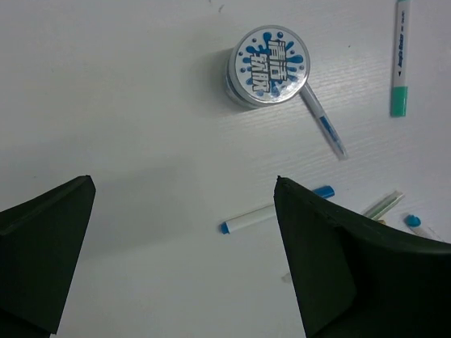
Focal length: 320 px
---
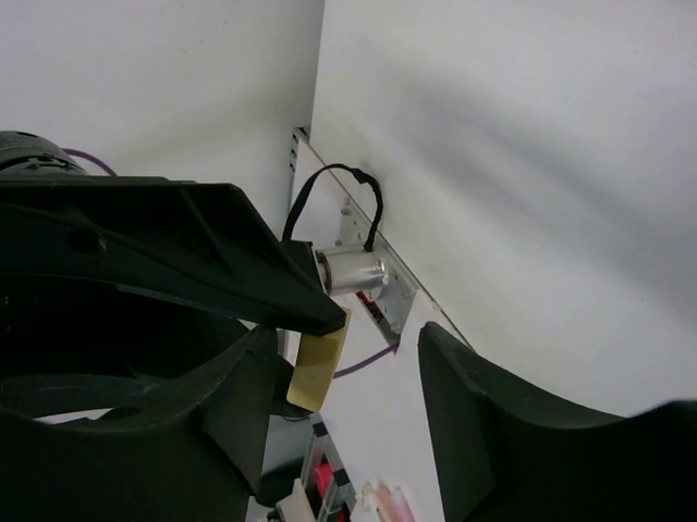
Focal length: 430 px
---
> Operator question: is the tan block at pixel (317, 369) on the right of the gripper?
no
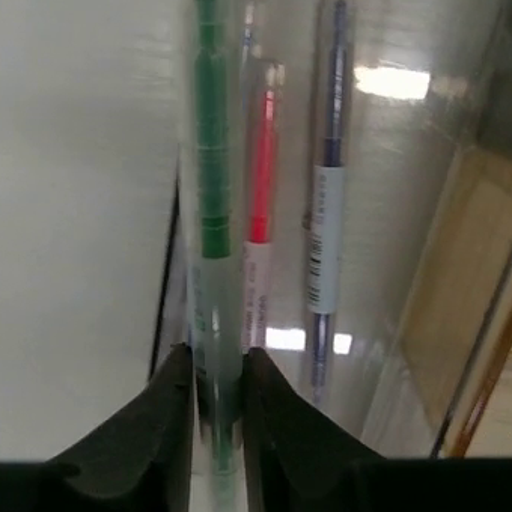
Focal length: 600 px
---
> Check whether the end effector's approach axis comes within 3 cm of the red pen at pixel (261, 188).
yes
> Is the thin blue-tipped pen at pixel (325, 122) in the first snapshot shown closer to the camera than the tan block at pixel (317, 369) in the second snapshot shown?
no
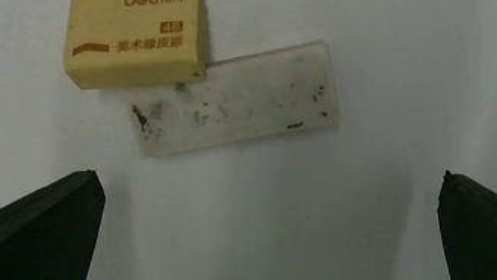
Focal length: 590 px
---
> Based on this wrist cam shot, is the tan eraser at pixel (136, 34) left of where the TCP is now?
yes
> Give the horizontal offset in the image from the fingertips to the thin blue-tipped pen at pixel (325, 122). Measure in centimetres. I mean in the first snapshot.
14.2 cm to the right
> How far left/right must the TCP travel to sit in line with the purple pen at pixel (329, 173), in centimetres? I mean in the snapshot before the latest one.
3.4 cm to the right
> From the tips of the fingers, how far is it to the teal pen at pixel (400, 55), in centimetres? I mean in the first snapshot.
29.8 cm
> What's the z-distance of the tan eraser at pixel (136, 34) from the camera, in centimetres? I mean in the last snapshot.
14.1 cm
